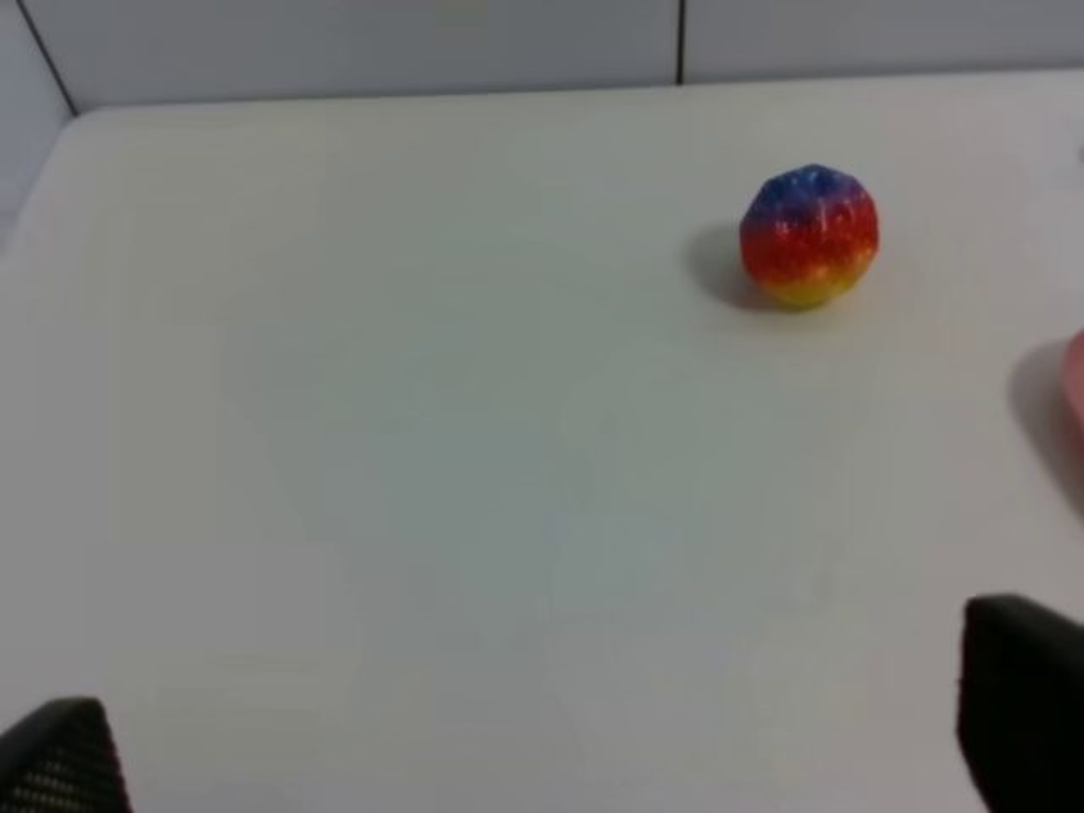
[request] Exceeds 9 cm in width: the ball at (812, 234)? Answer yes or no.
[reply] no
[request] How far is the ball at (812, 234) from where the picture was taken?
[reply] 20.9 in
